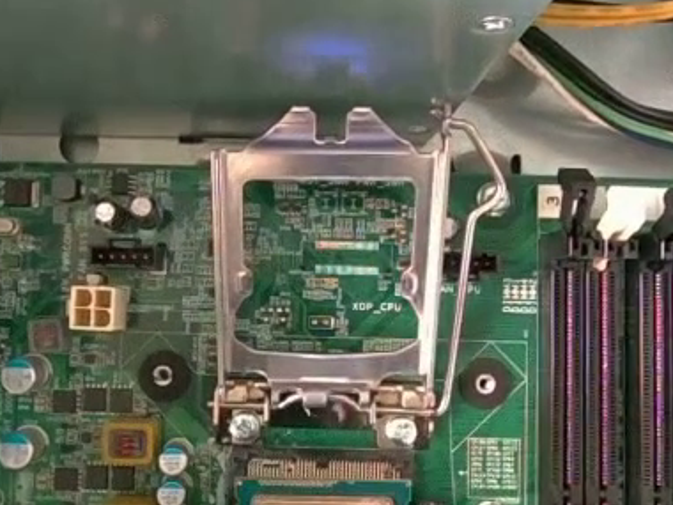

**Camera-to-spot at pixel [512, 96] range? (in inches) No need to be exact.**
Measured from the camera, the spot at pixel [512, 96] is 7 inches away.

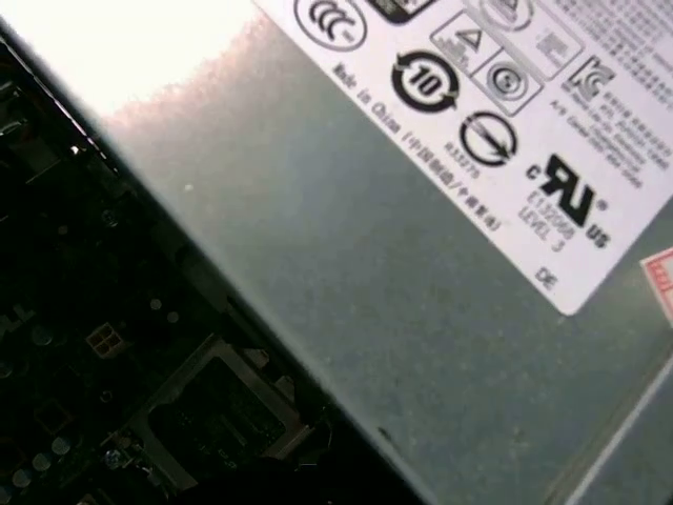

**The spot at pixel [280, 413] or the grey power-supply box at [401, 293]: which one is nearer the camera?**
The spot at pixel [280, 413] and the grey power-supply box at [401, 293] differ in depth, and the closer of them is the grey power-supply box at [401, 293].

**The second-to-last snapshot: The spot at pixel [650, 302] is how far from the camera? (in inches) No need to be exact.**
In camera coordinates, the spot at pixel [650, 302] has a depth of 6 inches.

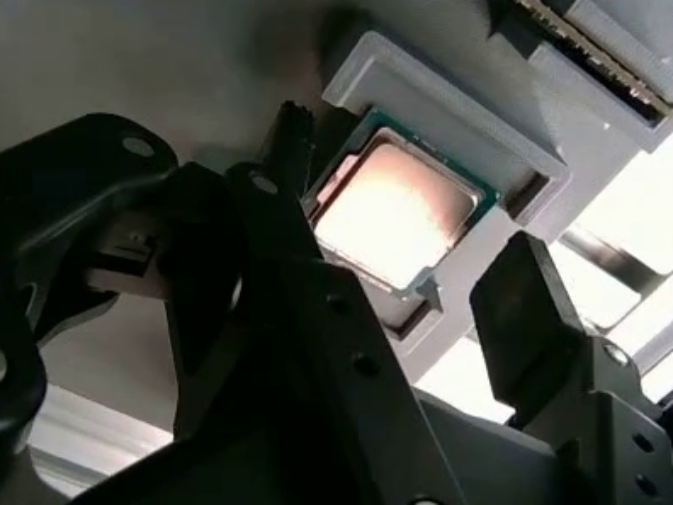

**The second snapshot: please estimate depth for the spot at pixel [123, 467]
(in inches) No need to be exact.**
The distance between the lens and the spot at pixel [123, 467] is 6 inches.

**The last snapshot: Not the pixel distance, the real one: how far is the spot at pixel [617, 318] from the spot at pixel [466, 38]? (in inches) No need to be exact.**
As the crow flies, the spot at pixel [617, 318] to the spot at pixel [466, 38] is 4 inches.

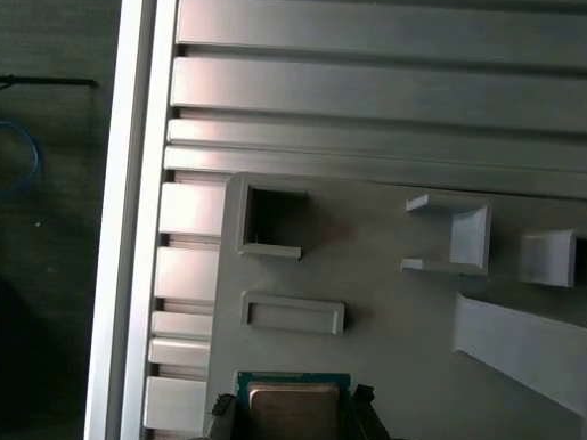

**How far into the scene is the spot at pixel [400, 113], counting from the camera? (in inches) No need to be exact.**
The camera is separated from the spot at pixel [400, 113] by 11 inches.

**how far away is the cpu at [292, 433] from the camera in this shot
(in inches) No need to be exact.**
The depth of the cpu at [292, 433] is 6 inches.

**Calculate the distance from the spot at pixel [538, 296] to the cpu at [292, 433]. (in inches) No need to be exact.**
The spot at pixel [538, 296] and the cpu at [292, 433] sit about 7 inches from each other.

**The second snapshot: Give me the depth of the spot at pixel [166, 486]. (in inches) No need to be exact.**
The depth of the spot at pixel [166, 486] is 6 inches.

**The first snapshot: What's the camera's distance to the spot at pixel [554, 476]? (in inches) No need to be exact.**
Along the camera's viewing axis, the spot at pixel [554, 476] is 6 inches out.

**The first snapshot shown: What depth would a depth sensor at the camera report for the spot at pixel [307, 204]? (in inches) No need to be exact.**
From the look of it, the spot at pixel [307, 204] is 7 inches from the camera.

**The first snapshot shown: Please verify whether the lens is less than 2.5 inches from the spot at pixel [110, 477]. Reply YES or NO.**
NO

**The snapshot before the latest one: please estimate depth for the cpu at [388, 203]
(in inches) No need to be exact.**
The range from the camera to the cpu at [388, 203] is 6 inches.

